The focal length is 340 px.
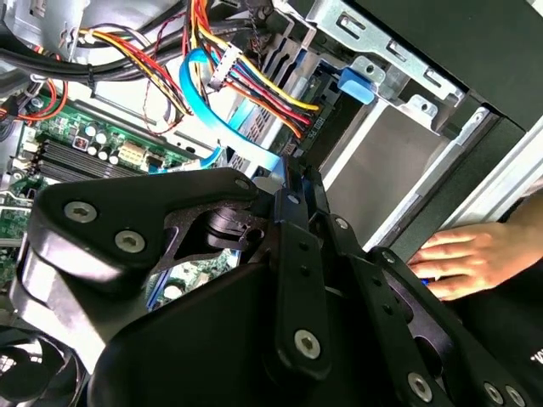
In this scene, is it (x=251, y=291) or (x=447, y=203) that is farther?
(x=447, y=203)

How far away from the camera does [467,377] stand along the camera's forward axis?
0.081 metres

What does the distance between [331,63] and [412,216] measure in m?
0.092

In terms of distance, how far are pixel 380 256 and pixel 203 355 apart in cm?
7.6

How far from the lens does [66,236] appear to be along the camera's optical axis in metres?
0.065

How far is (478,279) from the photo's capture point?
40.2cm

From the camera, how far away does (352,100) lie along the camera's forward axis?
0.540ft

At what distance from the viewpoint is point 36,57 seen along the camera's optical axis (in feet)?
0.661

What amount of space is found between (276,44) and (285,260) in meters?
0.212

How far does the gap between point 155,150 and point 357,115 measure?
0.657 ft

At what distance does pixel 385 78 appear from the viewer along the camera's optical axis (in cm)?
16.1

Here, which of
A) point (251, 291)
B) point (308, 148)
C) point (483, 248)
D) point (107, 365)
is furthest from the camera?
point (483, 248)

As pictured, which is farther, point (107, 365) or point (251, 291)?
point (251, 291)

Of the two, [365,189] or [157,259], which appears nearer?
[157,259]

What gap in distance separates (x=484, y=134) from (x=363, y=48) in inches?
3.06

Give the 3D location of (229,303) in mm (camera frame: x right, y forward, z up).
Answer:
(-9, 75, -22)

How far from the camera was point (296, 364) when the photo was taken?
2.38 inches

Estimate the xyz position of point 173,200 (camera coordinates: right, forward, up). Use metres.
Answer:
(-0.026, 0.089, 0.001)

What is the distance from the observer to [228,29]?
0.212m

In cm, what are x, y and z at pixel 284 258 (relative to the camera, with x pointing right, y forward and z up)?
(0.3, 8.5, -1.4)

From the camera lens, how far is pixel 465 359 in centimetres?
8.5

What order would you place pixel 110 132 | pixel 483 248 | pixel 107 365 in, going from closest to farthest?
pixel 107 365
pixel 110 132
pixel 483 248

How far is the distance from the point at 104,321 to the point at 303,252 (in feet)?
0.164
